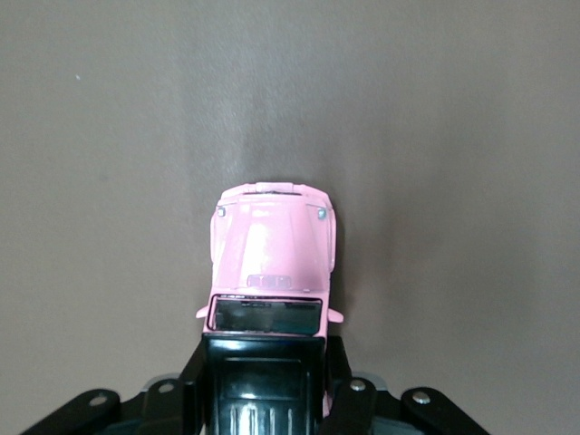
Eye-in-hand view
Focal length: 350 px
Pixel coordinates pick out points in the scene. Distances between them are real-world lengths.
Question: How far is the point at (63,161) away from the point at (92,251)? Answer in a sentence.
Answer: The real-world distance between the point at (63,161) and the point at (92,251) is approximately 4.5 cm.

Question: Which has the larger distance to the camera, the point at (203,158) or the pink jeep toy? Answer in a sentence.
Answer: Between the point at (203,158) and the pink jeep toy, the object deeper in the scene is the point at (203,158).

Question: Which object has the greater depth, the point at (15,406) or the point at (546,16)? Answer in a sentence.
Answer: When the point at (15,406) and the point at (546,16) are compared by camera distance, the farther is the point at (15,406).

